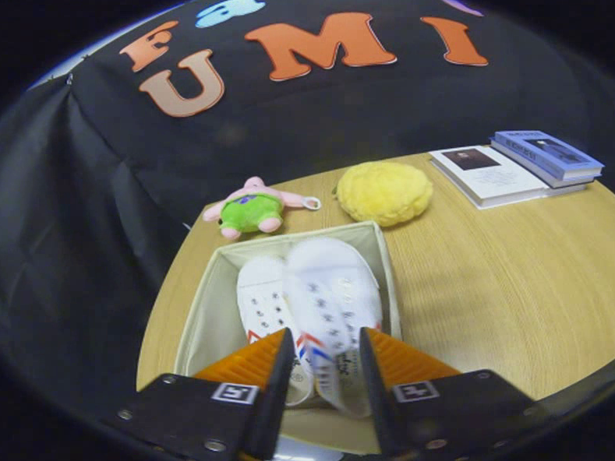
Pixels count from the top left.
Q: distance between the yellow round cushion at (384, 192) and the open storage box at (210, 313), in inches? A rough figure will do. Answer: About 12 in apart.
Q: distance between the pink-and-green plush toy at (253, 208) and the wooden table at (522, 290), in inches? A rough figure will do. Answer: About 19 in apart.
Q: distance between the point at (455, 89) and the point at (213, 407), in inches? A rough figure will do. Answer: About 35 in apart.
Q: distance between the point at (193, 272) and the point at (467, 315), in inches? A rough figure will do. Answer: About 22 in apart.
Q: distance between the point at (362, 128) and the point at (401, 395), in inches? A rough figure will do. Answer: About 31 in apart.
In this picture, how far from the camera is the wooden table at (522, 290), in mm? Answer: 247 mm from the camera.
